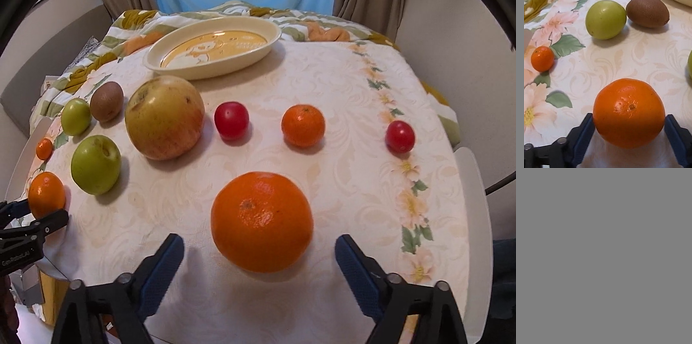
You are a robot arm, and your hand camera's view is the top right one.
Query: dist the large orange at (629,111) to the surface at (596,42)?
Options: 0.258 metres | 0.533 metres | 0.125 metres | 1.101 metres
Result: 0.125 metres
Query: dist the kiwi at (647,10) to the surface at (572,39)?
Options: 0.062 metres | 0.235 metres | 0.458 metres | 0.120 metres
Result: 0.120 metres
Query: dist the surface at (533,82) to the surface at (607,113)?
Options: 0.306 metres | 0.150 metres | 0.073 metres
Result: 0.150 metres
